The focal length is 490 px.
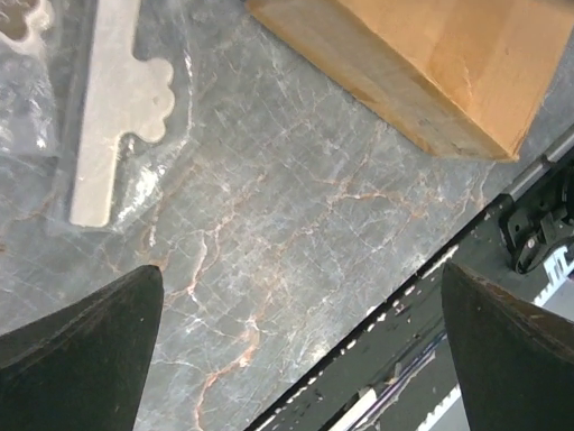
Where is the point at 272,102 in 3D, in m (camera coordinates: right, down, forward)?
(-0.009, -0.074, 0.320)

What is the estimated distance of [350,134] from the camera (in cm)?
35.1

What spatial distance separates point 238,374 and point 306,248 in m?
0.098

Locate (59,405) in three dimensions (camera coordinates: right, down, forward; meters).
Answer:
(-0.041, 0.034, 0.089)

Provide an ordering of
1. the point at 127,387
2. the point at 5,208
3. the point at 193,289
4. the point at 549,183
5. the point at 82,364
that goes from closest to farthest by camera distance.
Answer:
the point at 82,364, the point at 127,387, the point at 5,208, the point at 193,289, the point at 549,183

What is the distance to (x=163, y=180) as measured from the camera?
0.964 feet

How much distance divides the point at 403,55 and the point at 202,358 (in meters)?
0.224

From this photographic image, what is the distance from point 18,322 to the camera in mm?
269

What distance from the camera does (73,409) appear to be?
0.307ft

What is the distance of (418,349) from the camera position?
16.07 inches

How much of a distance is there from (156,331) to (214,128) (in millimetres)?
183

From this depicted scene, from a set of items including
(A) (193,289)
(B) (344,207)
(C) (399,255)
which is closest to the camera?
(A) (193,289)

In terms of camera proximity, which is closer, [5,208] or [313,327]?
[5,208]

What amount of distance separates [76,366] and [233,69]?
0.796 feet

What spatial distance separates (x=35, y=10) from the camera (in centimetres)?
25.3

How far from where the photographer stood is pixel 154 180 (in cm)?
29.2

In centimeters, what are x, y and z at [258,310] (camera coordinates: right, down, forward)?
(-1.9, 6.5, 33.4)

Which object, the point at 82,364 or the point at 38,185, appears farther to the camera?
the point at 38,185

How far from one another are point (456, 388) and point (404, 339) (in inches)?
3.37

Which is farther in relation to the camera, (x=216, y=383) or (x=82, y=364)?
(x=216, y=383)

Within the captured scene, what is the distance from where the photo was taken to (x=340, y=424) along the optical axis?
1.243 feet

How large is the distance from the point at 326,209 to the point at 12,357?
27.9 cm

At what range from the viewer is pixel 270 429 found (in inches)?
13.81
